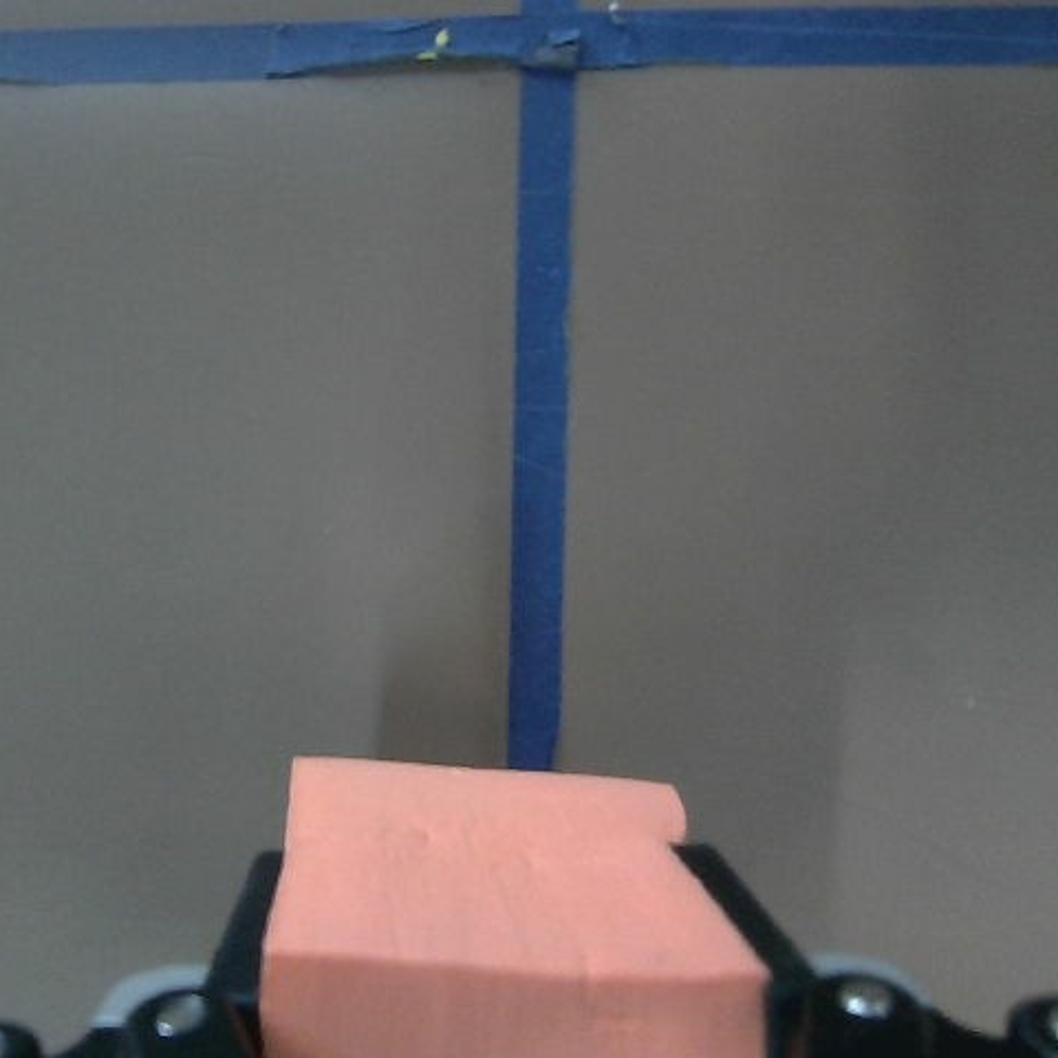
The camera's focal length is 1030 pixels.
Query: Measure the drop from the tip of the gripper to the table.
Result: 4.3 cm
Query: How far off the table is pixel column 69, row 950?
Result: 0.0 cm
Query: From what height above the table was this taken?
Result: 19.6 cm
